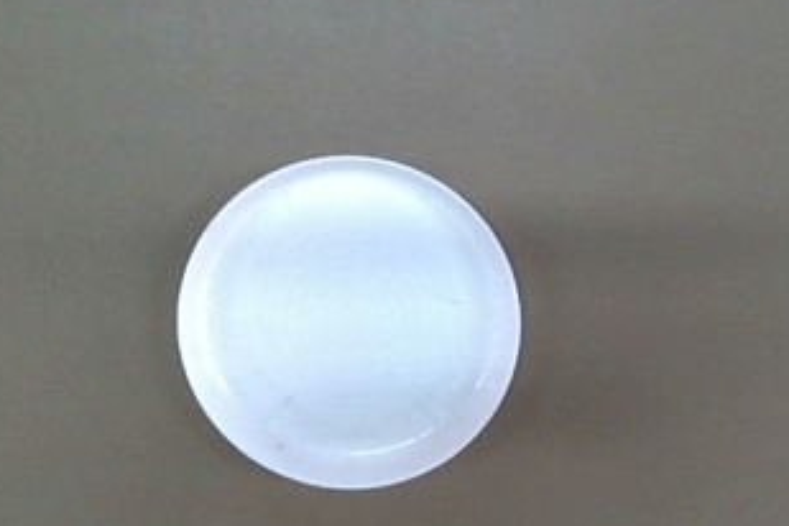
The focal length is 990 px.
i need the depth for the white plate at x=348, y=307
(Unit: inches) 22 inches
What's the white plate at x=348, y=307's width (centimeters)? 19 centimeters
